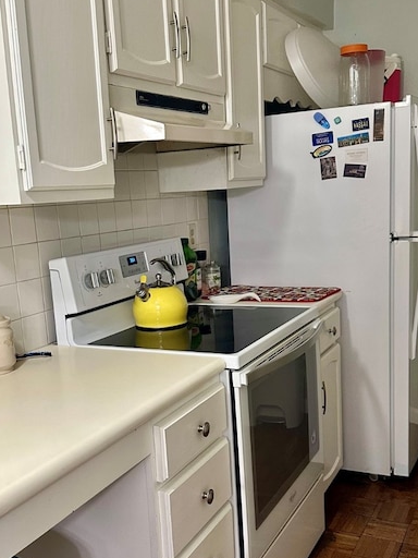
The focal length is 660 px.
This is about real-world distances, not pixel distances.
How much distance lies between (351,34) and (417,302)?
155cm

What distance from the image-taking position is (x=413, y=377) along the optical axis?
110 inches

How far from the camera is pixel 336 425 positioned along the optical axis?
2.68m

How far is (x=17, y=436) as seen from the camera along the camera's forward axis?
1257mm

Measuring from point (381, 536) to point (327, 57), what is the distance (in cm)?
202

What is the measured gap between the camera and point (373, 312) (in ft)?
8.94

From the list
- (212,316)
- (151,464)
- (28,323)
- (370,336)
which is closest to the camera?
(151,464)

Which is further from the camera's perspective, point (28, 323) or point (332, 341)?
point (332, 341)

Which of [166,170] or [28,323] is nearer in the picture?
[28,323]

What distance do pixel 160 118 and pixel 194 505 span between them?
1.13m

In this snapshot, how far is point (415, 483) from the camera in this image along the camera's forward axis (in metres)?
2.87

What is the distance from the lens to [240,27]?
8.25 feet

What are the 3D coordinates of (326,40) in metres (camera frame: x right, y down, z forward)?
(0.53, -1.07, 3.09)

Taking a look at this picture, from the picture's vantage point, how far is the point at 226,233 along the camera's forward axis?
3144 millimetres

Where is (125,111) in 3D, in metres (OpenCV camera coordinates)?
(-0.23, -0.46, 1.87)

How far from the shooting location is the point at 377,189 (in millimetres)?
2650

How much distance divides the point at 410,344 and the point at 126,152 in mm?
1368

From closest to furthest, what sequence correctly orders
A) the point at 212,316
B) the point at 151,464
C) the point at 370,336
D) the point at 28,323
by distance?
1. the point at 151,464
2. the point at 28,323
3. the point at 212,316
4. the point at 370,336

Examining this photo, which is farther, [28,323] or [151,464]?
[28,323]

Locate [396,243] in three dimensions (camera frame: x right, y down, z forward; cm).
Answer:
(74, -14, 267)

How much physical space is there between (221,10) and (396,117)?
0.78 meters

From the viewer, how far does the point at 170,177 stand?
8.48ft

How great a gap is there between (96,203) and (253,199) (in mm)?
865
